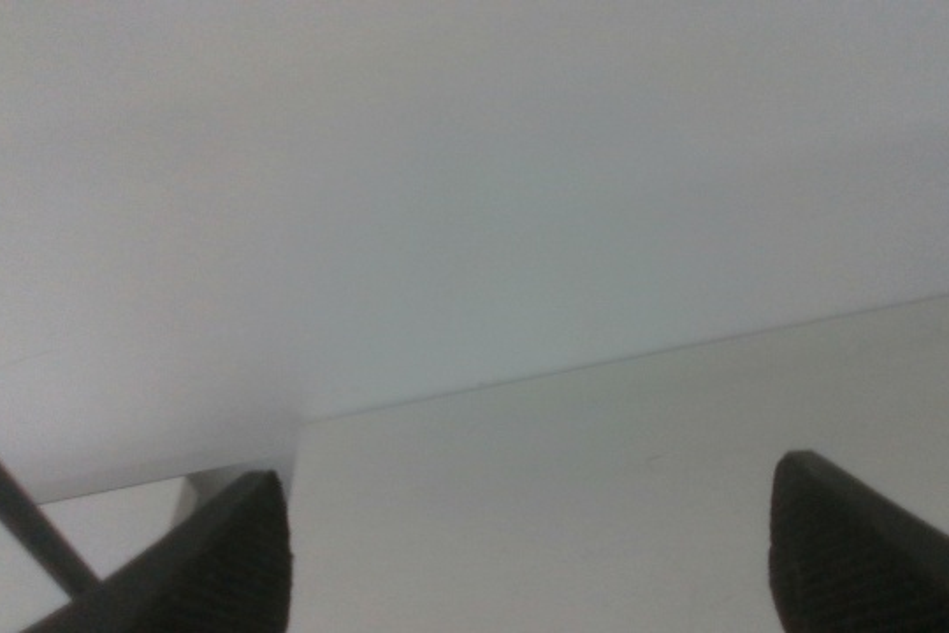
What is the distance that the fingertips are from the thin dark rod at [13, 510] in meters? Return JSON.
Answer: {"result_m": 0.403}
